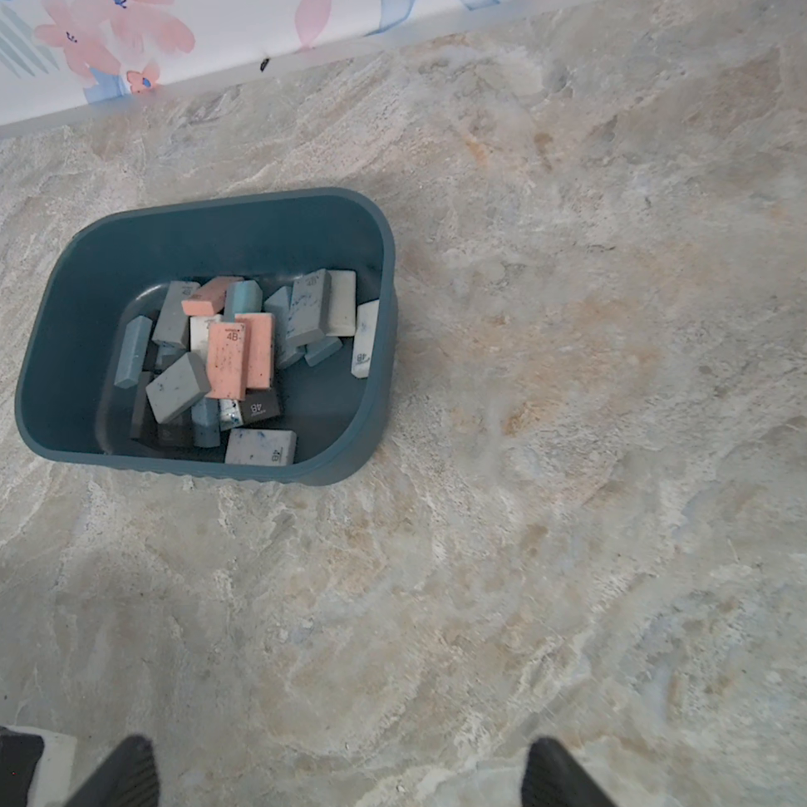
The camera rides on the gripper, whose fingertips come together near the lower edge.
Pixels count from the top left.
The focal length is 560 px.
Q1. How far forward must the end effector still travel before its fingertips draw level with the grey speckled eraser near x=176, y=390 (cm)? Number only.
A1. 26.3

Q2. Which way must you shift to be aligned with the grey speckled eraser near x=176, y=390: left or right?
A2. left

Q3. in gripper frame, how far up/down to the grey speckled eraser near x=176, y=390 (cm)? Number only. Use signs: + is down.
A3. 3.6

